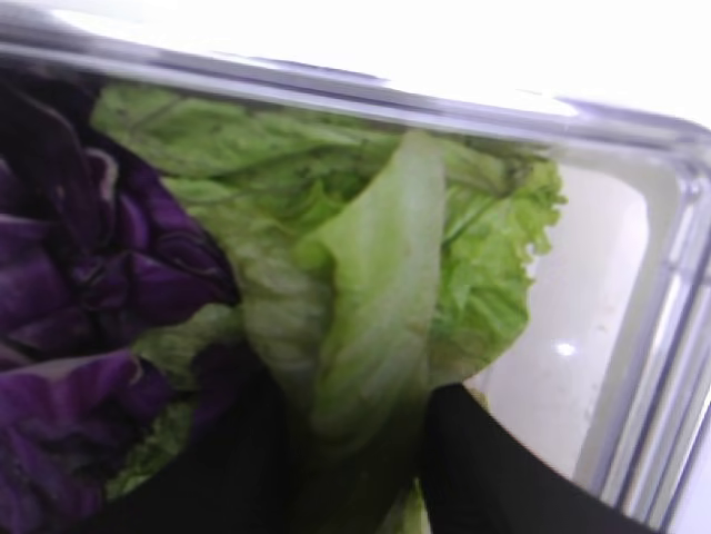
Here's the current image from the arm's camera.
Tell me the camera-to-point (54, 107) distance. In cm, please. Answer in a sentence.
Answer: Looking through the camera, point (54, 107) is about 9.3 centimetres away.
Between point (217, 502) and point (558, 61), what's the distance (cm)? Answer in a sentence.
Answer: Point (217, 502) and point (558, 61) sit about 11.0 centimetres from each other.
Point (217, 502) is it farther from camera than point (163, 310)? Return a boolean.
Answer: false
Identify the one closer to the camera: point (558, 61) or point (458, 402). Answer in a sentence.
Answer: Checking point (558, 61) against point (458, 402), the one with less depth is point (458, 402).
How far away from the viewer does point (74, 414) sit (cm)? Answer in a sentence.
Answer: The range from the camera to point (74, 414) is 10.9 centimetres.
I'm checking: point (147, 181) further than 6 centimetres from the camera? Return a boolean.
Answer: true
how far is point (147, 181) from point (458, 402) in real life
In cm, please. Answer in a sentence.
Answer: In the real scene, point (458, 402) and point (147, 181) are separated by 7.1 centimetres, point to point.
